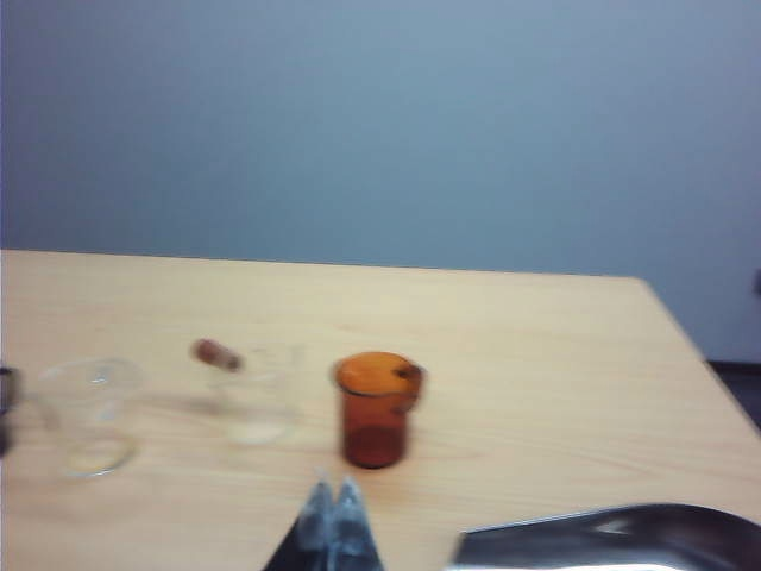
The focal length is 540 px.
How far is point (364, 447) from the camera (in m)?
0.365
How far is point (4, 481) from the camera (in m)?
0.359
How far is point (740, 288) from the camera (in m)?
1.872
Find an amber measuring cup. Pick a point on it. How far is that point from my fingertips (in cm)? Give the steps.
Where the fingertips would meet: pixel (336, 494), depth ~ 9.6 cm
Amber measuring cup: pixel (378, 383), depth ~ 39.6 cm
Forward = object depth - fingertip depth = 39.6 - 9.6 = 30.0 cm
Right of the fingertips ~ 0.3 cm
Down from the fingertips ~ 3.6 cm
Straight-line distance = sqrt(forward**2 + right**2 + down**2) = sqrt(30.0**2 + 0.3**2 + 3.6**2) = 30.2 cm
